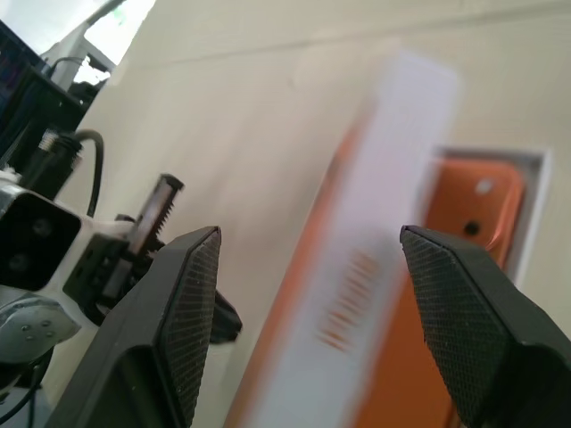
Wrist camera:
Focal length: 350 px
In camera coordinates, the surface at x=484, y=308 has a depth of 6.3 cm.
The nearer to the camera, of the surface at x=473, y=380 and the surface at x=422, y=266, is the surface at x=473, y=380.
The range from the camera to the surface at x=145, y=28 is 69.6 cm.
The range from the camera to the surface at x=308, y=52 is 31.9 cm.
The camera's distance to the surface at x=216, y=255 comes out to 10.0 cm.
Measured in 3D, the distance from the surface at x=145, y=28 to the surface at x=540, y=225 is 76.5 cm.
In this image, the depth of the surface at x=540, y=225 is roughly 15.0 cm.
